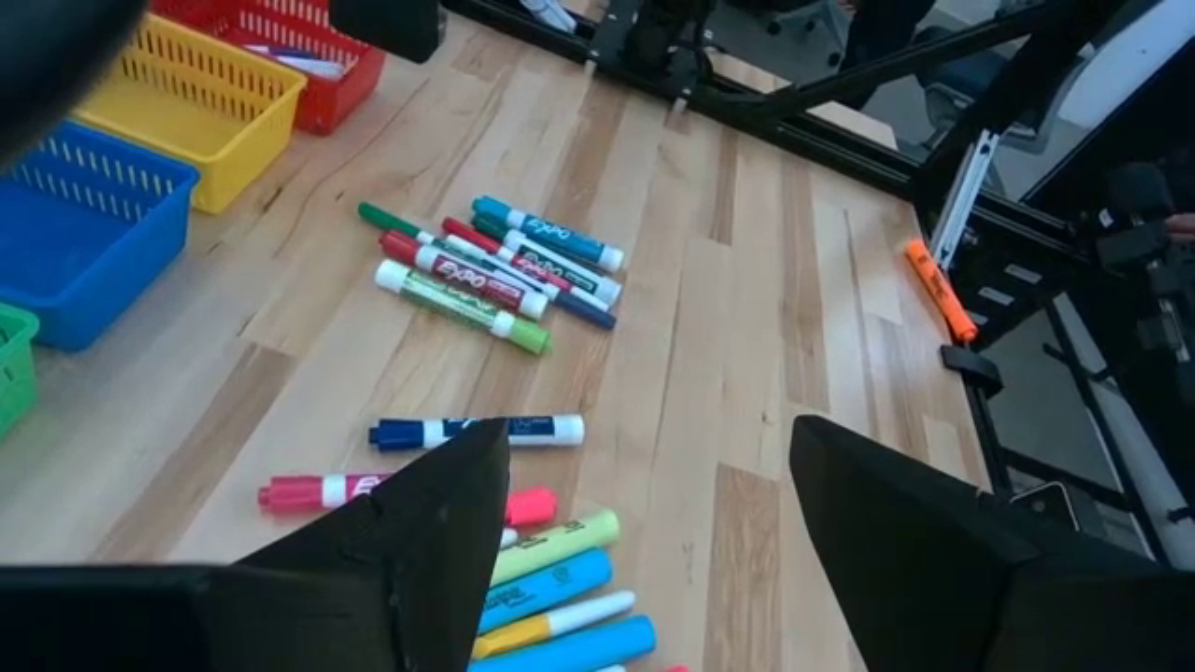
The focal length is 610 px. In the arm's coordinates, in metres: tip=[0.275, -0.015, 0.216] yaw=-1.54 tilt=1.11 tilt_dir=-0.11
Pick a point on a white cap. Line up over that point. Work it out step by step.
White cap: at (393, 273)
Where the gripper would land: below the picture
Gap right in the picture: about -0.094 m
Gap up in the picture: about 0.233 m
Picture right, in the arm's axes = (cos(yaw), sin(yaw)) = (cos(-1.54), sin(-1.54)) = (0.031, -1.000)
Picture up, in the arm's axes = (-sin(yaw), cos(yaw)) = (1.000, 0.031)
Move = gap right * picture right + gap up * picture up = -0.094 * (0.031, -1.000) + 0.233 * (1.000, 0.031) = (0.230, 0.101) m
New position = tip + move = (0.275, -0.015) + (0.230, 0.101) = (0.505, 0.086) m
Length of the move = sqrt(0.230^2 + 0.101^2) = 0.251 m
Lined up to begin with (within 0.02 m)? 0.251 >= 0.02, so no
